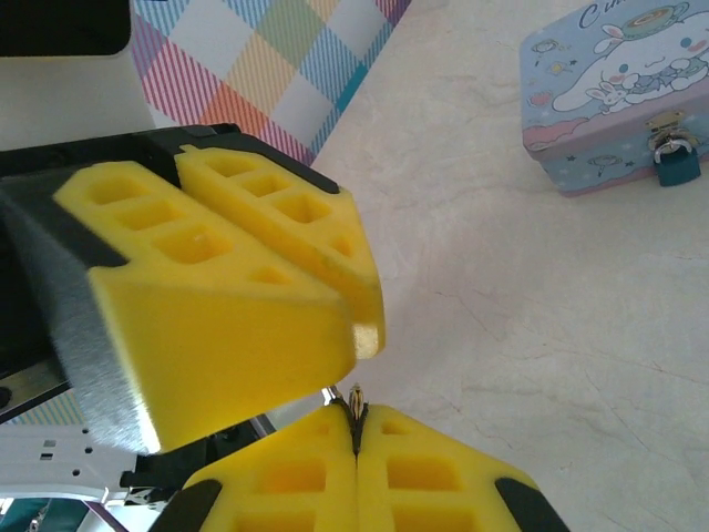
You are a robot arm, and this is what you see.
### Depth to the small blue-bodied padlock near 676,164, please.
Around 0.302 m

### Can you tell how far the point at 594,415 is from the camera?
Around 0.296 m

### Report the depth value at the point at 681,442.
Around 0.260 m

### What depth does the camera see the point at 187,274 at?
Around 0.066 m

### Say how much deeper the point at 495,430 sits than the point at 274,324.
Around 0.269 m

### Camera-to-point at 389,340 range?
Around 0.442 m

